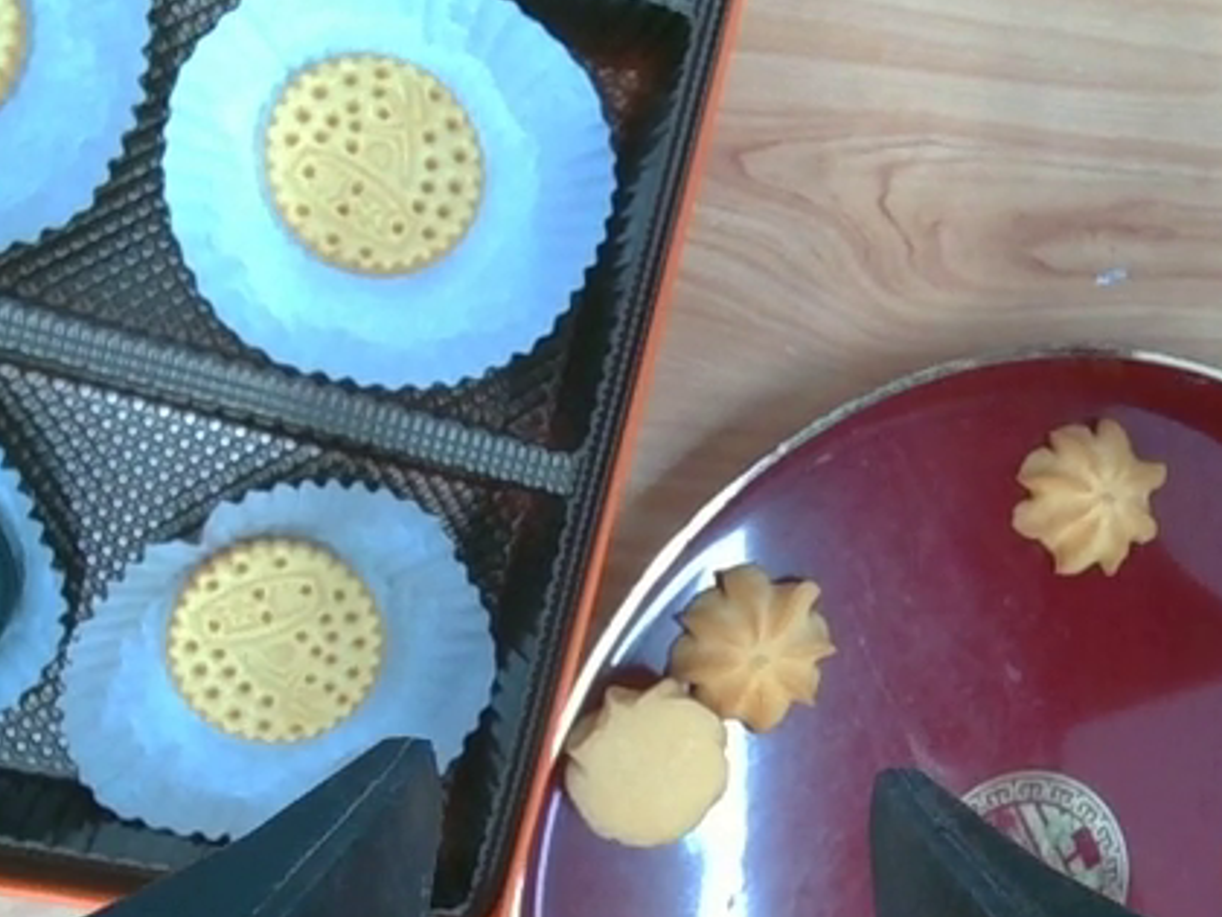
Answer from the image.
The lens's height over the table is 31.0 centimetres.
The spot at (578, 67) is 2.3 centimetres above the table.
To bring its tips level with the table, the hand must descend 16.9 centimetres.
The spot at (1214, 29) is 0.0 centimetres above the table.
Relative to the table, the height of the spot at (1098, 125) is 0.0 centimetres.
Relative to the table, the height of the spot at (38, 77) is 1.6 centimetres.
